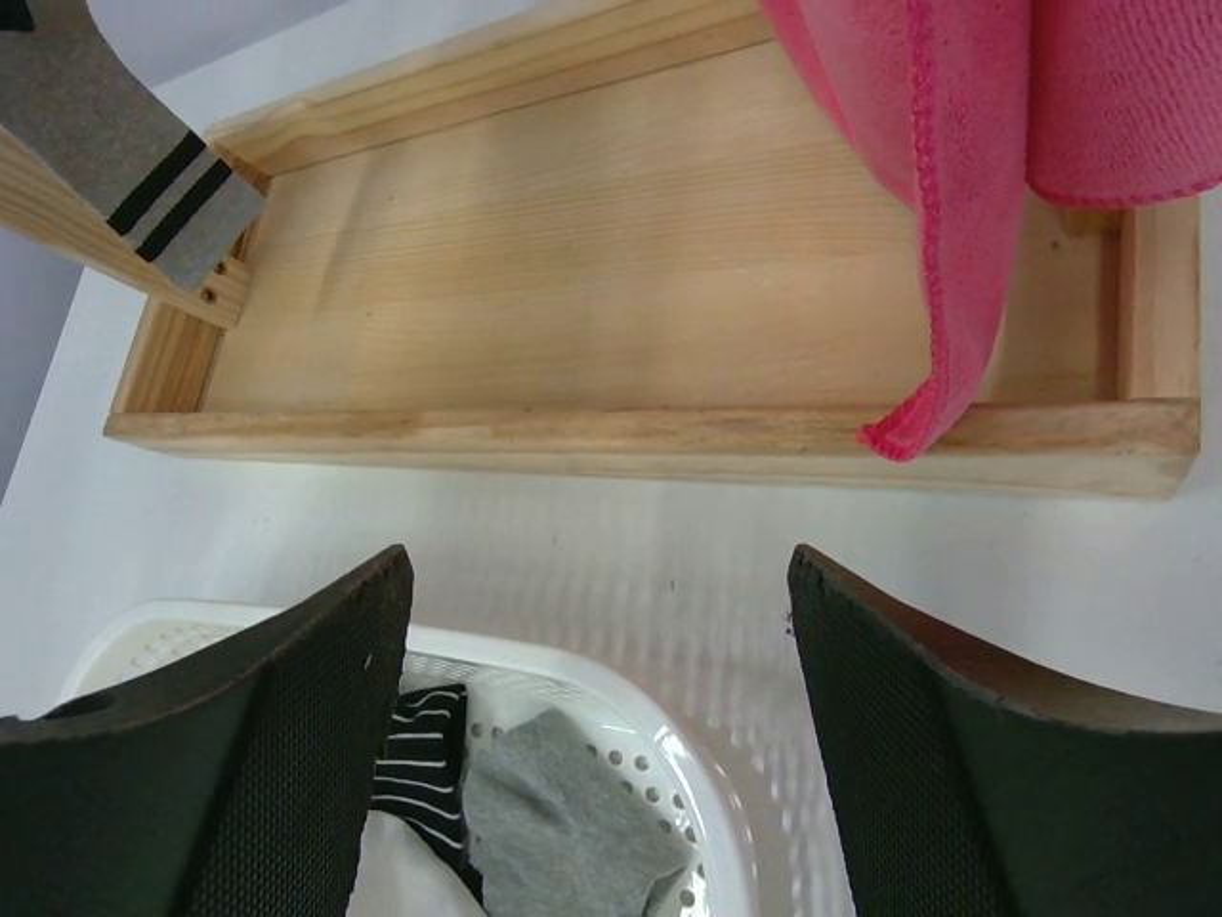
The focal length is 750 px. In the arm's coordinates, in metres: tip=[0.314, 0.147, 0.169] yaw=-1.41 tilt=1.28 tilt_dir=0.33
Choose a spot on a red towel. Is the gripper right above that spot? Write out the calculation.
Red towel: at (969, 104)
Spot straight below the gripper: (809, 647)
Gap right in the picture: about 0.080 m
Gap up in the picture: about 0.062 m
Picture right, in the arm's axes = (cos(yaw), sin(yaw)) = (cos(-1.41), sin(-1.41)) = (0.160, -0.987)
Picture up, in the arm's axes = (-sin(yaw), cos(yaw)) = (0.987, 0.160)
Move = gap right * picture right + gap up * picture up = 0.080 * (0.160, -0.987) + 0.062 * (0.987, 0.160) = (0.074, -0.069) m
Goal = tip + move = (0.314, 0.147) + (0.074, -0.069) = (0.388, 0.078) m
Distance to move = sqrt(0.074^2 + (-0.069)^2) = 0.101 m
Lined up (within 0.02 m)? 0.101 >= 0.02, so no
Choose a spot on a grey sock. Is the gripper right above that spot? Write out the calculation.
Grey sock: at (73, 106)
Spot straight below the gripper: (809, 647)
Gap right in the picture: about -0.257 m
Gap up in the picture: about 0.234 m
Picture right, in the arm's axes = (cos(yaw), sin(yaw)) = (cos(-1.41), sin(-1.41)) = (0.160, -0.987)
Picture up, in the arm's axes = (-sin(yaw), cos(yaw)) = (0.987, 0.160)
Move = gap right * picture right + gap up * picture up = -0.257 * (0.160, -0.987) + 0.234 * (0.987, 0.160) = (0.190, 0.291) m
Goal = tip + move = (0.314, 0.147) + (0.190, 0.291) = (0.504, 0.438) m
Distance to move = sqrt(0.190^2 + 0.291^2) = 0.348 m
Lined up (within 0.02 m)? 0.348 >= 0.02, so no
